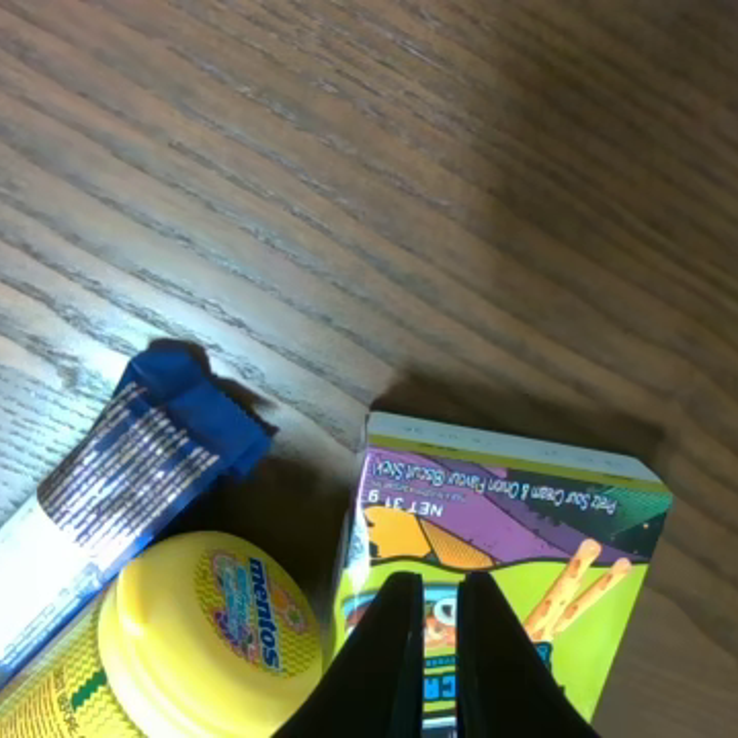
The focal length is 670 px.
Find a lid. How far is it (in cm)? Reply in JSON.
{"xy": [210, 634], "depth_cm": 14.6}
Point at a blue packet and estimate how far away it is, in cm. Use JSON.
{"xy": [173, 439], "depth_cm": 16.2}
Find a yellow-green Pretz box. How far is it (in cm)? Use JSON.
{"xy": [519, 509], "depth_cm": 16.4}
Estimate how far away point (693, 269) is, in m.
0.177
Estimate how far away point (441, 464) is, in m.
0.159
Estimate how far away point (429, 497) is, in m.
0.160
